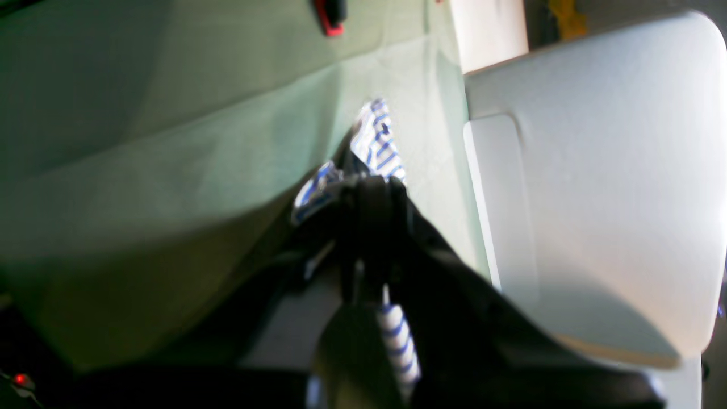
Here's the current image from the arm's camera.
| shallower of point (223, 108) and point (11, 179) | Point (11, 179). |
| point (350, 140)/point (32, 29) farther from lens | Point (350, 140). |
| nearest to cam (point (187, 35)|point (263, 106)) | Point (187, 35). |
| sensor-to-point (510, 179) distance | 763 mm. |
